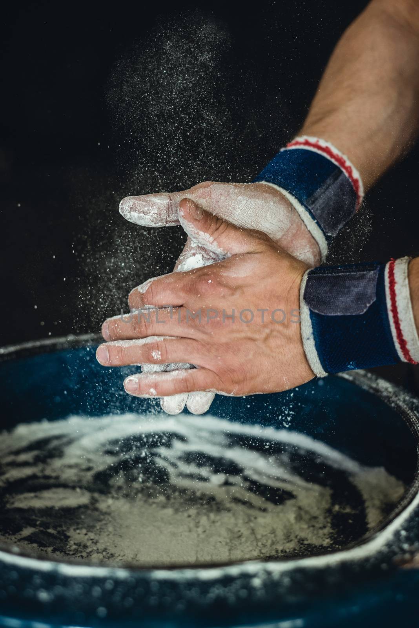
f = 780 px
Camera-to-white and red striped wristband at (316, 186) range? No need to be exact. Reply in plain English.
The white and red striped wristband at (316, 186) appears at a camera distance of 656 millimeters.
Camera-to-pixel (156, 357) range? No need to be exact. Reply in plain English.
Pixel (156, 357) appears at a camera distance of 575 millimeters.
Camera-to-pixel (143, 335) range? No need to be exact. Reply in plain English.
Pixel (143, 335) appears at a camera distance of 587 millimeters.
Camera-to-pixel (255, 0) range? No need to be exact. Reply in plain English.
Pixel (255, 0) appears at a camera distance of 762 millimeters.
